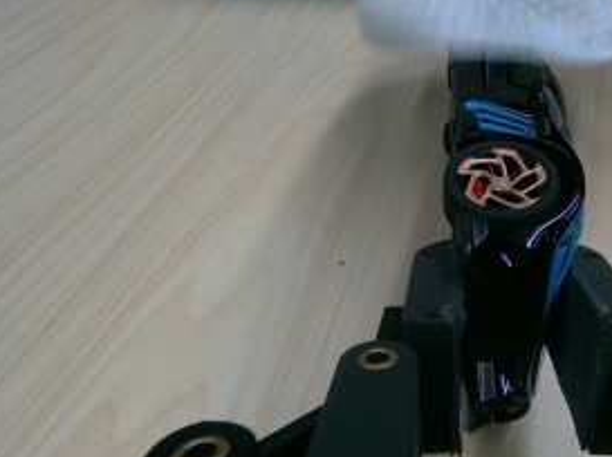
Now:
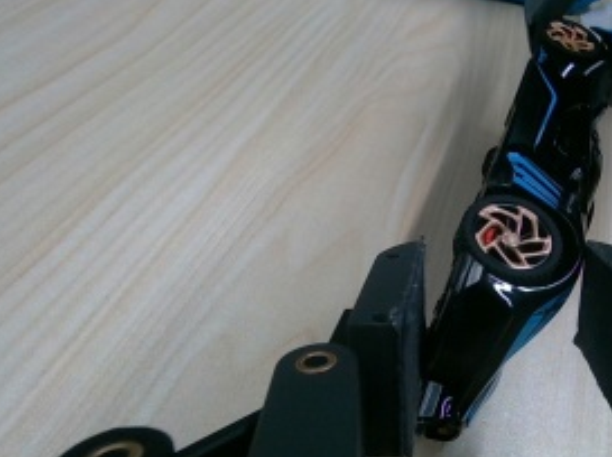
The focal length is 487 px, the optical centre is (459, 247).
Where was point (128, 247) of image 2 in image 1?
[23, 317]
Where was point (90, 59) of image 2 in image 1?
[19, 129]
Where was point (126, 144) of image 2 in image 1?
[40, 209]
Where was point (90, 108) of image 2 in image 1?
[11, 178]
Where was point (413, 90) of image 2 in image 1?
[348, 104]
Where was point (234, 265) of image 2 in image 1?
[131, 322]
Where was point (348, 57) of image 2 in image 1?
[281, 81]
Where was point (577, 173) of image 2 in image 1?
moved
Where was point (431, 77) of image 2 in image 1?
[369, 86]
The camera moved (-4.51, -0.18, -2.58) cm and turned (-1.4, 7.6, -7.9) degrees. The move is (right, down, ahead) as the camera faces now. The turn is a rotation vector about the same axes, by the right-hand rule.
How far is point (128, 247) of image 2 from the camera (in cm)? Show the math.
Match in image 1: (23, 317)
Lens distortion: small
Without the rotation = (23, 317) rotated by (1.4, -7.6, 7.9) degrees = (-115, 240)
Parallax in x = -115 - 128 = -243 px
Pixels from centre = -115 - 459 = -574 px
Depth = (focal length × move right - pixels from centre × move ahead) / parallax = (487 × (-4.51) - (-574) × (-2.58)) / (-243) = (-2196.37 - 1480.92) / (-243) = -3677.29 / (-243) = 15.1 cm
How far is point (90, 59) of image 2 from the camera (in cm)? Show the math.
Match in image 1: (19, 129)
Lens distortion: small
Without the rotation = (19, 129) rotated by (1.4, -7.6, 7.9) degrees = (-94, 25)
Parallax in x = -94 - 90 = -184 px
Pixels from centre = -94 - 459 = -553 px
Depth = (focal length × move right - pixels from centre × move ahead) / parallax = (487 × (-4.51) - (-553) × (-2.58)) / (-184) = (-2196.37 - 1426.74) / (-184) = -3623.11 / (-184) = 19.7 cm
